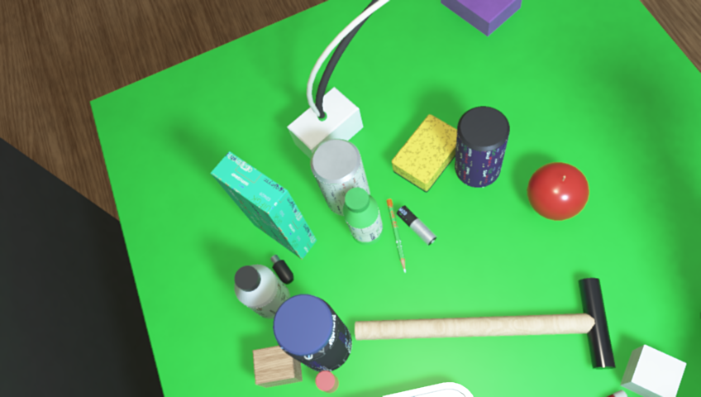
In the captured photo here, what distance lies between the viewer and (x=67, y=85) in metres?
1.797

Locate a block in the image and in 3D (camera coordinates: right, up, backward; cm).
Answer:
[275,367], at (-9.3, -21.1, -72.3)

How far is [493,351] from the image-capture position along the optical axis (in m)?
0.744

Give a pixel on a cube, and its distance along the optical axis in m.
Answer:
(652, 373), 0.667 m

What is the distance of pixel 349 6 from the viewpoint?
3.267 ft

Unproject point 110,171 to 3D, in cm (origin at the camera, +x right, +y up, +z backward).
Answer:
(-38.6, 4.3, -93.1)

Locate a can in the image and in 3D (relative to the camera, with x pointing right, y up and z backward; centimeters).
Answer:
(480, 145), at (16.3, 6.6, -72.5)

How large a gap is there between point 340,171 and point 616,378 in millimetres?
426

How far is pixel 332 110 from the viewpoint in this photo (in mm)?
850

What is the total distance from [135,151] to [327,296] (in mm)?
405

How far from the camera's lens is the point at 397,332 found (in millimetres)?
747

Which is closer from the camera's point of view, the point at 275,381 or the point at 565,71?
the point at 275,381

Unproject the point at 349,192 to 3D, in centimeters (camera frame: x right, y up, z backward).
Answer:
(-0.2, 0.8, -73.0)

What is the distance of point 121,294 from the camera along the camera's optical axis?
3.978 ft

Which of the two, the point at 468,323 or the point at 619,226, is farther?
the point at 619,226

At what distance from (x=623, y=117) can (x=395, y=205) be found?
35.8 centimetres

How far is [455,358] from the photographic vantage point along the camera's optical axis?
2.452 feet

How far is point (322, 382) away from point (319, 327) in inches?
4.91

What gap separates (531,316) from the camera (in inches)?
28.93

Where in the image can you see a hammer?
(510, 326)

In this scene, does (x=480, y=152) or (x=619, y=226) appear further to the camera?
(x=619, y=226)
